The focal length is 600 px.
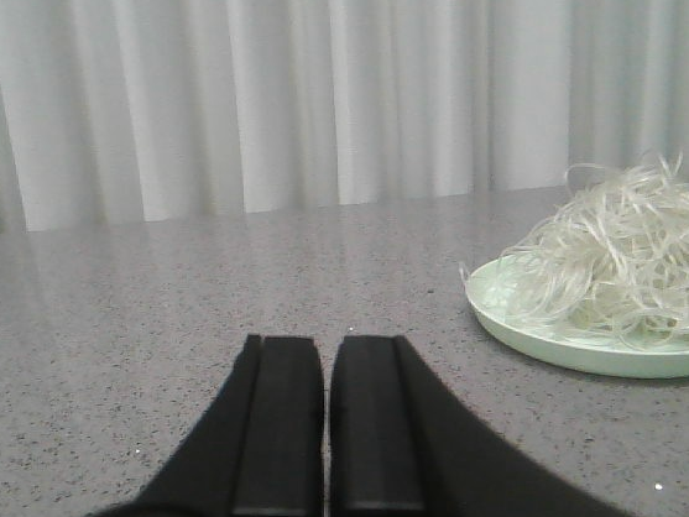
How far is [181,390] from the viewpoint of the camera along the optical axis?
1.183ft

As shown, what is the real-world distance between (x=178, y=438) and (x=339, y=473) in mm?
254

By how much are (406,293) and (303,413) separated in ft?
1.287

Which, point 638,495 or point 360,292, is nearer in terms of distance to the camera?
point 638,495

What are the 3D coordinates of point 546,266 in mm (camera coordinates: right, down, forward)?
(128, 5, 391)

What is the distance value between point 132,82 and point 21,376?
0.450 meters

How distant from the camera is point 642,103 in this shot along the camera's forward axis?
794mm

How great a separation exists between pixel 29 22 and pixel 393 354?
769mm

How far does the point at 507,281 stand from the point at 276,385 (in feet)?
1.271

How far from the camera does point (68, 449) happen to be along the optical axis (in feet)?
1.024

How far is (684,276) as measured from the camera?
1.162ft

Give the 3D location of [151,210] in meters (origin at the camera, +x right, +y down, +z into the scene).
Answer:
(-0.253, -0.063, 0.790)

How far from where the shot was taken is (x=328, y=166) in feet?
2.620

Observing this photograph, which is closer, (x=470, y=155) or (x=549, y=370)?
(x=549, y=370)

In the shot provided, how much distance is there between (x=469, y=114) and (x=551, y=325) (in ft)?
1.560

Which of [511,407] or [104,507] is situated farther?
[511,407]

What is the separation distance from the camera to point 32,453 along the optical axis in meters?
0.311

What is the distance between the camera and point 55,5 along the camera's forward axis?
0.708 meters

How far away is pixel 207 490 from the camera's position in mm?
72

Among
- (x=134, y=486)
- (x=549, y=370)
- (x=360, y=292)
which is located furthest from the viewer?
(x=360, y=292)

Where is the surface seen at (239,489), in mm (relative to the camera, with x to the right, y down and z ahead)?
(-13, 28, 75)

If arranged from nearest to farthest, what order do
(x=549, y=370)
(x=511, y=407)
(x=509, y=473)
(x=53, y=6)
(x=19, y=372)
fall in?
1. (x=509, y=473)
2. (x=511, y=407)
3. (x=549, y=370)
4. (x=19, y=372)
5. (x=53, y=6)

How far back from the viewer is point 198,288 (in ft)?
1.736
